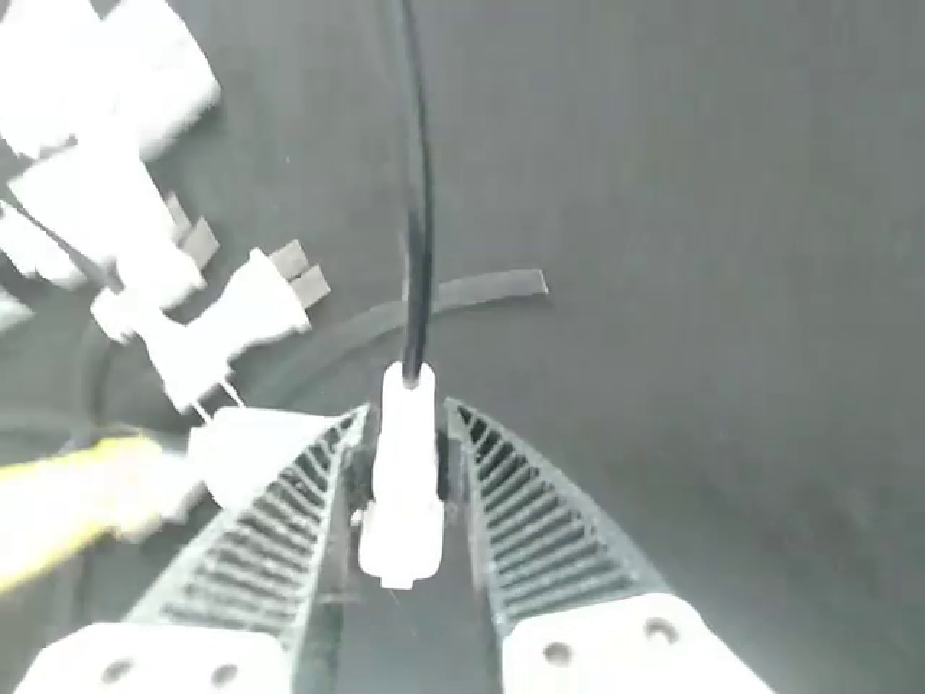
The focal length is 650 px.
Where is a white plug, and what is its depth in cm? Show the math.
Pixel: (402, 524)
Opposite edges: (398, 589), (410, 388)
Span in pixels = √((410 − 398)² + (589 − 388)²) = 201 px
Actual span ≈ 3.8 cm
Distance from the camera = focal length × actual span / span in pixels = 650 × 3.8 / 201 = 12.3 cm
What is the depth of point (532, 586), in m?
0.086
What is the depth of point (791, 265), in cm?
26.4
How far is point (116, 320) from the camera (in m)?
0.250
